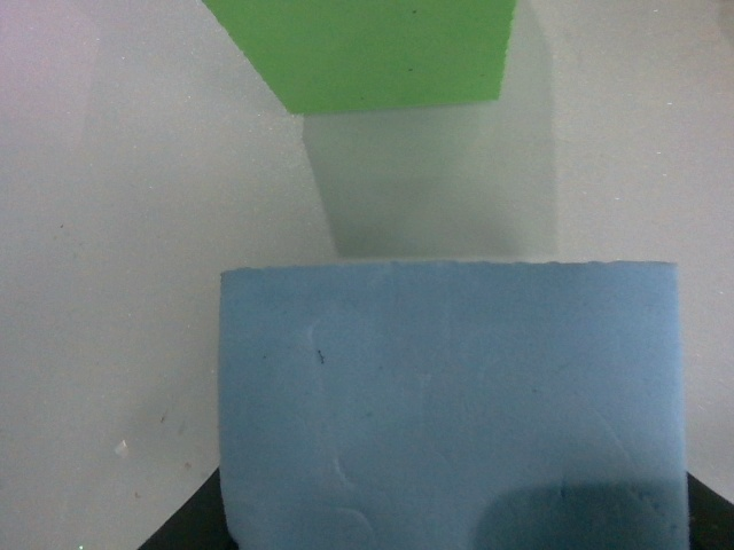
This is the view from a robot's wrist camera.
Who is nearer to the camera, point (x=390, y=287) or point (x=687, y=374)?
Point (x=390, y=287).
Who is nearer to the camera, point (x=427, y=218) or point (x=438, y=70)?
Point (x=438, y=70).
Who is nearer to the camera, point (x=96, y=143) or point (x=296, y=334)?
Point (x=296, y=334).
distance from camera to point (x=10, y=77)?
17.2 cm.
